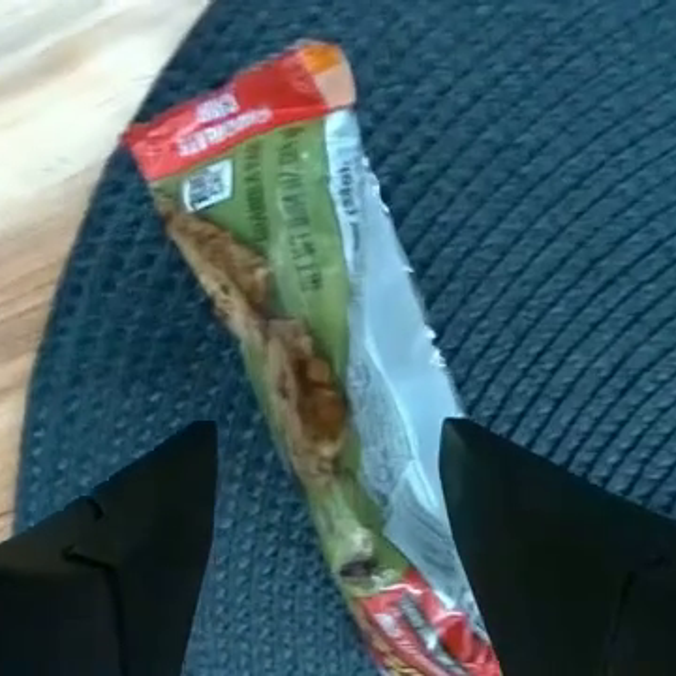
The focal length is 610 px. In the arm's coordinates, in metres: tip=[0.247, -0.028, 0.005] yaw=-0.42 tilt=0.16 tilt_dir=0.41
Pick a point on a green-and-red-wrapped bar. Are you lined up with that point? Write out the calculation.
Green-and-red-wrapped bar: pixel (293, 322)
Going straight down, the gripper lands at: (335, 449)
Offset right in the picture ≈ -0.007 m
Offset up in the picture ≈ 0.023 m
Picture right, in the arm's axes = (cos(yaw), sin(yaw)) = (cos(-0.42), sin(-0.42)) = (0.913, -0.408)
Picture up, in the arm's axes = (-sin(yaw), cos(yaw)) = (0.408, 0.913)
Move = offset right × picture right + offset up × picture up = -0.007 × (0.913, -0.408) + 0.023 × (0.408, 0.913) = (0.003, 0.024) m
Target = tip + move = (0.247, -0.028) + (0.003, 0.024) = (0.250, -0.004) m
Length of the move = √(0.003² + 0.024²) = 0.024 m
Lined up (within 0.02 m)? 0.024 ≥ 0.02, so no
